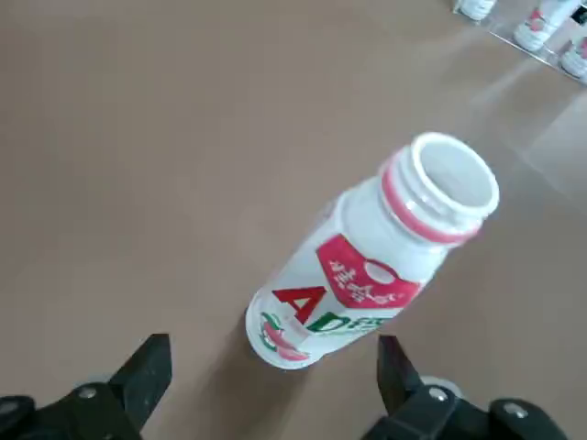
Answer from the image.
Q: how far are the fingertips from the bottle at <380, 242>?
6.2 cm.
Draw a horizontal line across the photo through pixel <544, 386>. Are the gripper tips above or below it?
Above.
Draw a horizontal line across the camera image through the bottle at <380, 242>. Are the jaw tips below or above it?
Below.
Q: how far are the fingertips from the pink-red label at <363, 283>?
4.6 cm.
